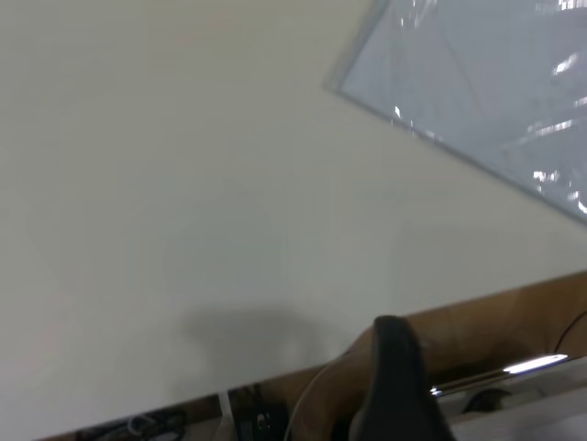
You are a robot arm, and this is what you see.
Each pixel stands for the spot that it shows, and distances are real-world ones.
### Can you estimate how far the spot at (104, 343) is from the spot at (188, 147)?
approx. 7.9in

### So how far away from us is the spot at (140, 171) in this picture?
approx. 21.4in

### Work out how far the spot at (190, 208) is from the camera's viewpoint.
approx. 21.4in

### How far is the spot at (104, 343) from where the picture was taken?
approx. 20.7in

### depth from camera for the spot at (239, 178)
approx. 21.6in

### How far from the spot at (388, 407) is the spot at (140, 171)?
approx. 19.4in

